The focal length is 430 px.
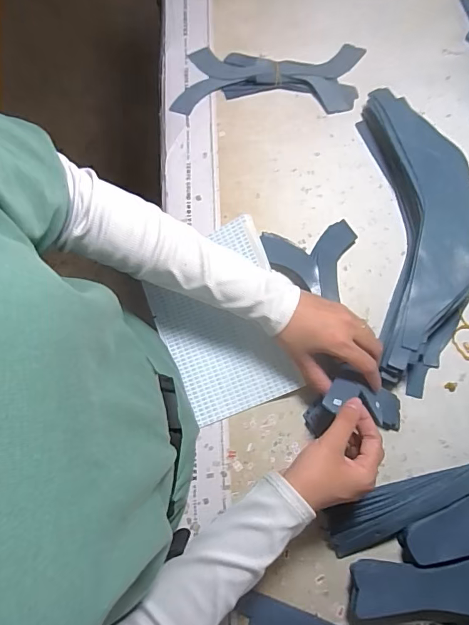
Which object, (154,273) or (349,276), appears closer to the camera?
(154,273)

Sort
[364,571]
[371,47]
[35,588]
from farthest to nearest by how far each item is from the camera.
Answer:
1. [371,47]
2. [364,571]
3. [35,588]

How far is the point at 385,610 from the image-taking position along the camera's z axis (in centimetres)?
38.8

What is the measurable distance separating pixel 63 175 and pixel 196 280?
0.139m

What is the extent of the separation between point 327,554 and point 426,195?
1.299ft

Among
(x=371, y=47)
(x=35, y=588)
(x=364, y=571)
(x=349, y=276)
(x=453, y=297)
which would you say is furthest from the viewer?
(x=371, y=47)

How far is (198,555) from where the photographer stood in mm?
344

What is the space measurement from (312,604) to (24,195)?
449 mm

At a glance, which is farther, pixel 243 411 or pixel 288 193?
pixel 288 193

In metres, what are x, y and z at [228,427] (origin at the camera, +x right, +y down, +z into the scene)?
(-0.006, 0.123, 0.459)

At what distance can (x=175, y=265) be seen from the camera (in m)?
0.395

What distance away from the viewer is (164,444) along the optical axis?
12.82 inches

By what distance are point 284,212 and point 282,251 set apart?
5.9 centimetres

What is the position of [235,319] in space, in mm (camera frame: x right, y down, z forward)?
(1, 8, 484)

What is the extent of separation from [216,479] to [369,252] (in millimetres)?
310

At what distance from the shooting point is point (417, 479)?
44.1 cm

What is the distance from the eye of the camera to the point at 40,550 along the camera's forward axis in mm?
173

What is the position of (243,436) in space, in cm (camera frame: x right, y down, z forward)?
(1.0, 13.3, 45.8)

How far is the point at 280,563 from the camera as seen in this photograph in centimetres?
43.2

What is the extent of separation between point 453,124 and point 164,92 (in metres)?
0.378

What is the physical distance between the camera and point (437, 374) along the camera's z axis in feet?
1.554

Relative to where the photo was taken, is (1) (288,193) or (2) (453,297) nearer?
(2) (453,297)

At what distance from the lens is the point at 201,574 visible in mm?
331
